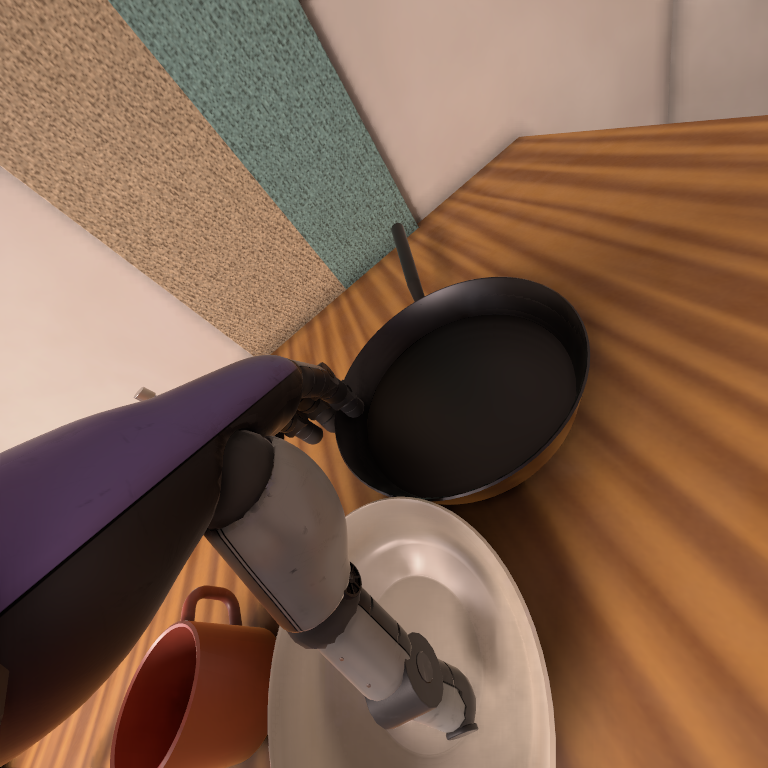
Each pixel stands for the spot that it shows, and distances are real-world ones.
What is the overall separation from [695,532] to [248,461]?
0.253 metres

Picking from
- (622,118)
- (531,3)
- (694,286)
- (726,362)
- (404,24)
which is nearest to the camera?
(726,362)

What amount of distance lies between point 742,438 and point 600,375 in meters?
0.091

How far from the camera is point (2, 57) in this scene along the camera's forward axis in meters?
0.369

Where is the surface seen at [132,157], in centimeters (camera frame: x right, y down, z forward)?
(-37.4, -33.7, 45.1)

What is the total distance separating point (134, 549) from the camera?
7.4 cm

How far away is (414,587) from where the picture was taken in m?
0.242

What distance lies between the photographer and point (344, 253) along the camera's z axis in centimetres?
62.4

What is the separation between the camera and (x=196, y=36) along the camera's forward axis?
407 millimetres

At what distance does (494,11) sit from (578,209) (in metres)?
0.408

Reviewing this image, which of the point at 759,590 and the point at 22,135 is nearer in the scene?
the point at 759,590

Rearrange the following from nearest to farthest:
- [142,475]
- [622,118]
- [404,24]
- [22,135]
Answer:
[142,475]
[22,135]
[404,24]
[622,118]

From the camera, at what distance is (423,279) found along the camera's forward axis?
513 millimetres

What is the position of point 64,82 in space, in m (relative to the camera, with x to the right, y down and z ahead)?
(-0.415, -0.392, 0.394)

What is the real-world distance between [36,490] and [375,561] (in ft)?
0.805

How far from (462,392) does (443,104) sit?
565mm

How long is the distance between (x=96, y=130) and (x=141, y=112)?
67mm

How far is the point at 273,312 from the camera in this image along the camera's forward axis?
64.6cm

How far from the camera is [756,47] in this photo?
0.529 m

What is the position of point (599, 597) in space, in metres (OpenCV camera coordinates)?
(0.133, 0.132, 0.187)

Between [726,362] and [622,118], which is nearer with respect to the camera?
[726,362]

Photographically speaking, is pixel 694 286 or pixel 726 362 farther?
pixel 694 286

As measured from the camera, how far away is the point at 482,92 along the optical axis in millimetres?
560
